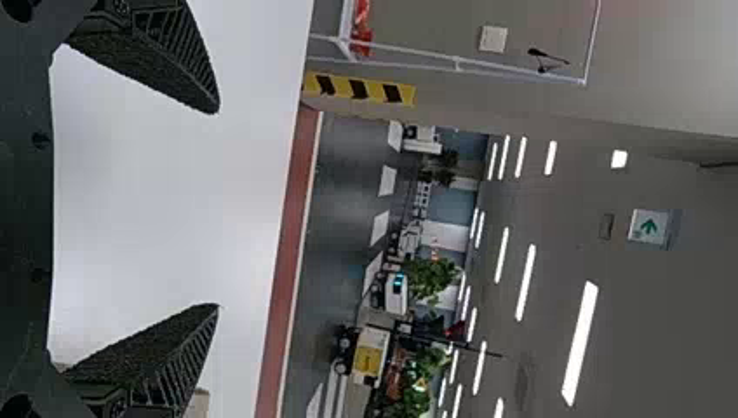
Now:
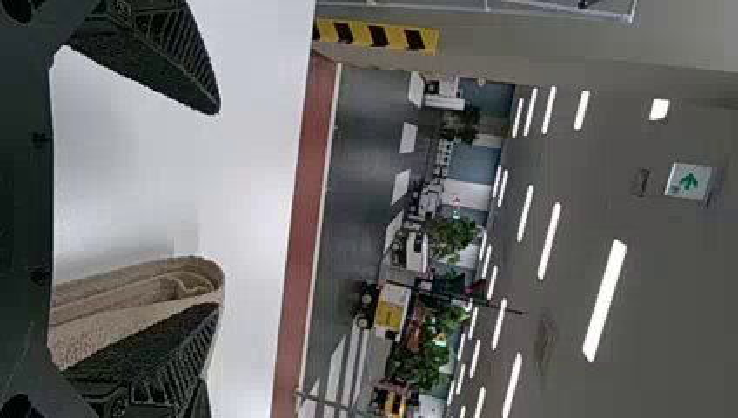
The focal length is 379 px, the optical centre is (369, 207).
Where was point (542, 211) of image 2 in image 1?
[518, 253]
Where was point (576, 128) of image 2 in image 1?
[547, 173]
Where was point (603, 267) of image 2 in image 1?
[577, 309]
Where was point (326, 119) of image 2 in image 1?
[308, 163]
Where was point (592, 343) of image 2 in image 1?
[571, 385]
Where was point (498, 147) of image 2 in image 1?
[475, 189]
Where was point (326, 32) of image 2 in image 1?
[309, 83]
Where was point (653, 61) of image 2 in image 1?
[607, 119]
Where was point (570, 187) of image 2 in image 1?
[543, 230]
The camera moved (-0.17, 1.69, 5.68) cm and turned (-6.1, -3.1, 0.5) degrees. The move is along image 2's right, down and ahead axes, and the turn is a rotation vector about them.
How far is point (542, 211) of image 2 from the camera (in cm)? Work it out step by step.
Same point in image 1: (518, 253)
Lens distortion: small
Without the rotation = (518, 253) rotated by (6.1, 3.1, -0.5) degrees = (541, 212)
Shift in x = 541 - 542 = -1 px, too small to triangulate
Depth by eye ~ 691.4 cm
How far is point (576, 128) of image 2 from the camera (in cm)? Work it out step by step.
Same point in image 1: (547, 173)
Lens distortion: small
Without the rotation = (547, 173) rotated by (6.1, 3.1, -0.5) degrees = (575, 129)
Shift in x = 575 - 576 = -1 px, too small to triangulate
Depth by eye ~ 568.1 cm
